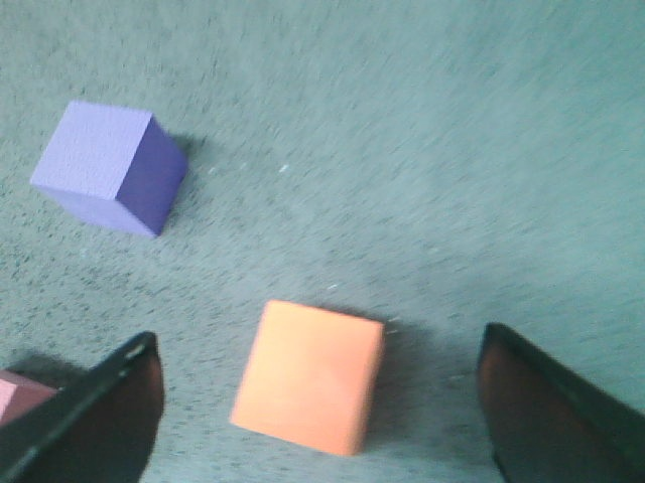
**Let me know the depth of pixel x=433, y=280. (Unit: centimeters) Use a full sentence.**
The z-distance from the camera to pixel x=433, y=280 is 30.8 cm.

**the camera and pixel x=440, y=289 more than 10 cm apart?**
Yes

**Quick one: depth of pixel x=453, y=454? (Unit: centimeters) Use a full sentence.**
The range from the camera to pixel x=453, y=454 is 26.9 cm.

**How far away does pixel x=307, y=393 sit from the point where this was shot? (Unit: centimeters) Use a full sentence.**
In camera coordinates, pixel x=307, y=393 has a depth of 23.3 cm.

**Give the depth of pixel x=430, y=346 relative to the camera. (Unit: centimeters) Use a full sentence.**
Pixel x=430, y=346 lies at roughly 29.3 cm from the camera.

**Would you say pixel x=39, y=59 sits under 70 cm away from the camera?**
Yes

